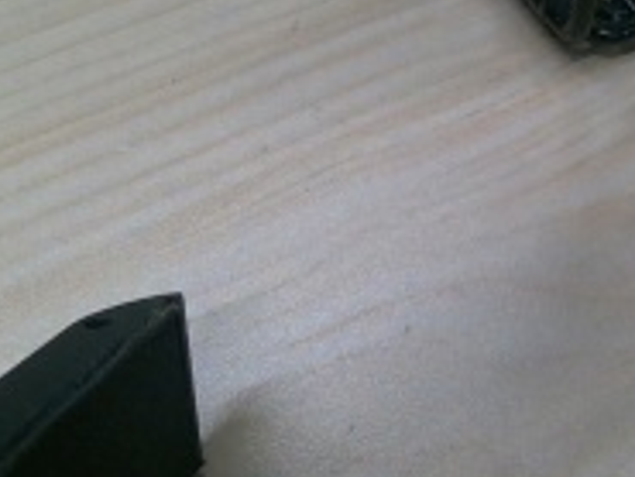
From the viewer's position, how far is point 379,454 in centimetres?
10.2

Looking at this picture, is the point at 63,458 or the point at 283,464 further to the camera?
the point at 283,464

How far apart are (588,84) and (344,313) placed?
0.193 feet

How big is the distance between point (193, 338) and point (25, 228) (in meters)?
0.04

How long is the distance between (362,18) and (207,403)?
0.248 feet

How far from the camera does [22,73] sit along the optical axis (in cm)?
15.2

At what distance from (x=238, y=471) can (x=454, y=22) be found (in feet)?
0.29

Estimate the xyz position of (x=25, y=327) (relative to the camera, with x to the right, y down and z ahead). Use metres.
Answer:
(-0.044, 0.014, 0.125)

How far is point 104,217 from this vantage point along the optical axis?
132 mm

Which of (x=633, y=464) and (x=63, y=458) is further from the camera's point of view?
(x=633, y=464)

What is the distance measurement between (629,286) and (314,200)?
52 millimetres

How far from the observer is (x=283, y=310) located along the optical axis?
117 mm

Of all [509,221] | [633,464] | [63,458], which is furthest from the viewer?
[509,221]

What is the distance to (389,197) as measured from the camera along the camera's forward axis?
12.3 centimetres

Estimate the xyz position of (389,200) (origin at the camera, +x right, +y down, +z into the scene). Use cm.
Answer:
(1.2, -0.6, 12.2)

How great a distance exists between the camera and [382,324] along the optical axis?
0.11 meters

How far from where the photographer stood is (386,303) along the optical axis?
0.11 meters

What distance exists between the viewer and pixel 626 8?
4.87 inches

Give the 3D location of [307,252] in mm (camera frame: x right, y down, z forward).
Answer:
(-1, 2, 121)

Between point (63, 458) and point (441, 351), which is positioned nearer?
point (63, 458)

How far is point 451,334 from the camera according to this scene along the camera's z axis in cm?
10.9

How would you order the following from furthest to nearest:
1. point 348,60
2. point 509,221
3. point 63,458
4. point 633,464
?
point 348,60 > point 509,221 > point 633,464 > point 63,458

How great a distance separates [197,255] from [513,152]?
0.05 metres
